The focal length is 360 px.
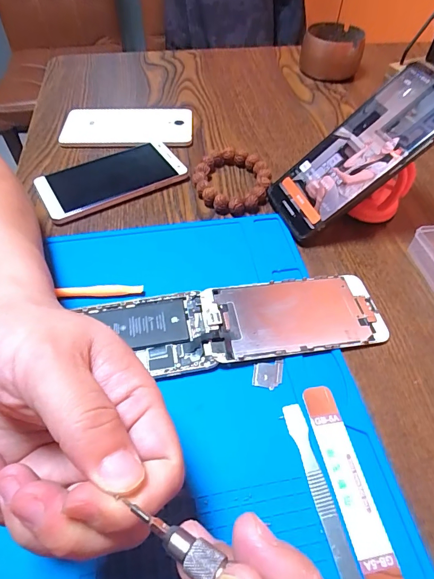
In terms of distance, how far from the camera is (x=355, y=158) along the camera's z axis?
315 millimetres

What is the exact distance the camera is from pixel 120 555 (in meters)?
0.187

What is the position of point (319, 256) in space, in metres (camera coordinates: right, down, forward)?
(0.092, -0.030, 0.325)

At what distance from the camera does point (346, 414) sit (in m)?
0.236

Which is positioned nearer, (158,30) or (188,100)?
(188,100)

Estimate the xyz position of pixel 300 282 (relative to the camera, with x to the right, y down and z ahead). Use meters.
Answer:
(0.068, -0.006, 0.298)

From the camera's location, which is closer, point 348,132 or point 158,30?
point 348,132

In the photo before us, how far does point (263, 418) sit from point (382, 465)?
0.074m

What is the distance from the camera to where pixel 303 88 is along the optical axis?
0.527 m

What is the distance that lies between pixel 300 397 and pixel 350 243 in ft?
0.531

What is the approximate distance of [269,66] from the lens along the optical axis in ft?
1.890

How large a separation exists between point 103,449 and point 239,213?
263mm

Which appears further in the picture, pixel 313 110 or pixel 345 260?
pixel 313 110

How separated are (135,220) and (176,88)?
278 millimetres

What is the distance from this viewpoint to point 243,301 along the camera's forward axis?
0.282 metres

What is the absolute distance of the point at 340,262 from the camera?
12.54 inches

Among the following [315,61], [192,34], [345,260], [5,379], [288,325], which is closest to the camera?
[5,379]

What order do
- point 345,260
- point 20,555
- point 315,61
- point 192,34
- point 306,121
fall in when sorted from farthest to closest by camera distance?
1. point 192,34
2. point 315,61
3. point 306,121
4. point 345,260
5. point 20,555

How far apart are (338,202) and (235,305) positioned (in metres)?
0.129

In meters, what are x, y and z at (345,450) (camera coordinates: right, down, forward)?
(0.078, 0.097, 0.221)

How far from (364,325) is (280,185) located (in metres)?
0.160

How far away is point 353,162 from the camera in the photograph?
12.39 inches

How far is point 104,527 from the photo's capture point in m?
0.126
